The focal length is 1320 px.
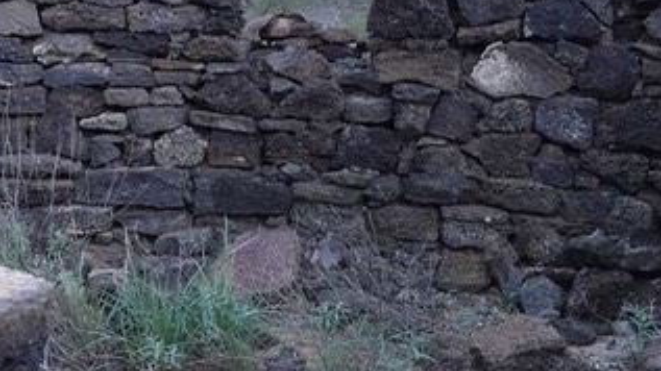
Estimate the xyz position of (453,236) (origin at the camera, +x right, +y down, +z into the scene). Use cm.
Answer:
(61, 25, 652)

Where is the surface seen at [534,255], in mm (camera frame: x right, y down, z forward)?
(1017, 348, 6494)

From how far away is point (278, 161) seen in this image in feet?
21.6

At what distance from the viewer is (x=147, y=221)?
6522mm

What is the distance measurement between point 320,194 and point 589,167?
1345mm

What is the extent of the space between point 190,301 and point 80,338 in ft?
1.43

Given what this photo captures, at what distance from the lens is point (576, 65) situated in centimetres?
643

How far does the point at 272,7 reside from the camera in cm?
1282

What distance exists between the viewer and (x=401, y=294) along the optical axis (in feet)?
20.4

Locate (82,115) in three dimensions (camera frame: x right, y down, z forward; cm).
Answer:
(-120, -34, 650)

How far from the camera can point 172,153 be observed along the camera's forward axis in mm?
6551

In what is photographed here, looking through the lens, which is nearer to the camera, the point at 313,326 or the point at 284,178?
the point at 313,326

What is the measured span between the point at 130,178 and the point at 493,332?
2125 mm

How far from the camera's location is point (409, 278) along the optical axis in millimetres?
6350

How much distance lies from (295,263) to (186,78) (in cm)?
110

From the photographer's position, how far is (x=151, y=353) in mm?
4856

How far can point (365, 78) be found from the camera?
6460 mm

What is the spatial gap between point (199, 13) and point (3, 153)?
3.81ft

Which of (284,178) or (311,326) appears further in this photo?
(284,178)

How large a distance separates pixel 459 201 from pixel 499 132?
1.29ft
